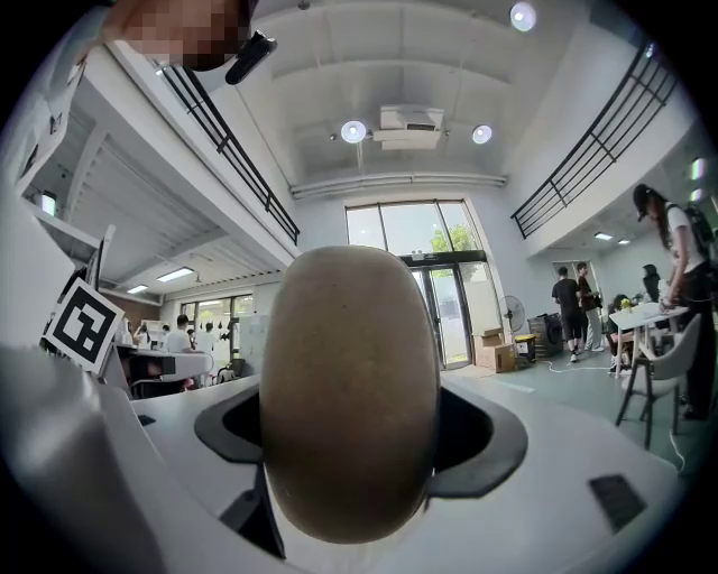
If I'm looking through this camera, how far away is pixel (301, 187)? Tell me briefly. About 3.65 m from the camera.
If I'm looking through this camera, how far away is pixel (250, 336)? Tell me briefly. About 2.98 m from the camera.
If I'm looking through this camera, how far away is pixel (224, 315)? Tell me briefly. About 3.78 m from the camera.
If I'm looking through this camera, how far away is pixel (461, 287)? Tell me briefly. About 3.50 m from the camera.
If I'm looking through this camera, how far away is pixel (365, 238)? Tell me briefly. About 3.97 m from the camera.
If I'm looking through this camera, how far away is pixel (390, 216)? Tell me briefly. About 4.10 m from the camera.
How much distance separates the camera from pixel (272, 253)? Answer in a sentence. I'd say 2.37 m.
